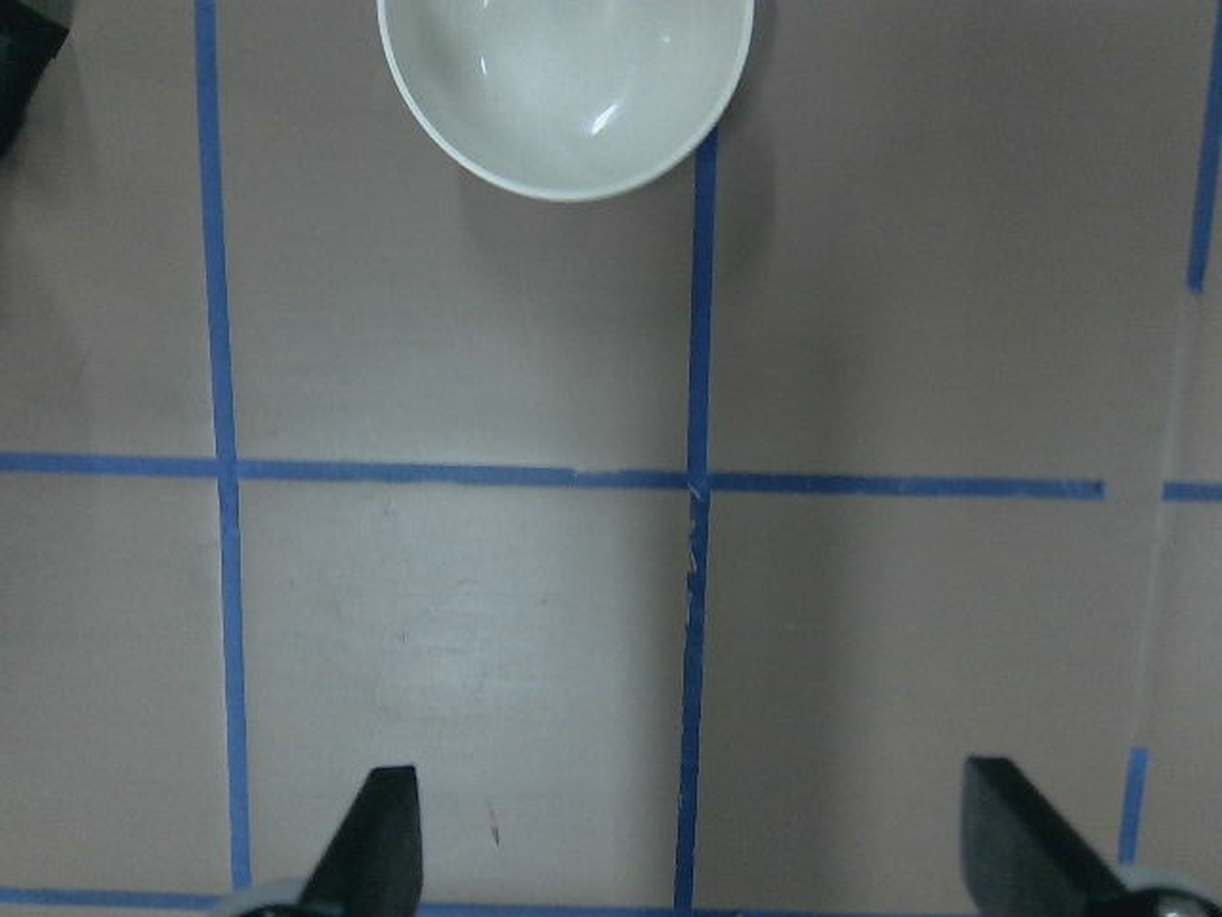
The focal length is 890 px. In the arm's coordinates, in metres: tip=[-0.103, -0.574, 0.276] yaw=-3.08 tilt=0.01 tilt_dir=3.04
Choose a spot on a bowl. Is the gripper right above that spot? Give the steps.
Bowl: at (566, 100)
Going straight down, the gripper lands at: (639, 509)
Error right in the image ≈ -0.031 m
Error up in the image ≈ 0.199 m
Image right, in the arm's axes = (cos(yaw), sin(yaw)) = (cos(-3.08), sin(-3.08)) = (-0.998, -0.062)
Image up, in the arm's axes = (-sin(yaw), cos(yaw)) = (0.062, -0.998)
Move = error right × image right + error up × image up = -0.031 × (-0.998, -0.062) + 0.199 × (0.062, -0.998) = (0.043, -0.197) m
Target = tip + move = (-0.103, -0.574) + (0.043, -0.197) = (-0.060, -0.771) m
Length of the move = √(0.043² + (-0.197)²) = 0.202 m
Lined up (within 0.02 m)? 0.202 ≥ 0.02, so no
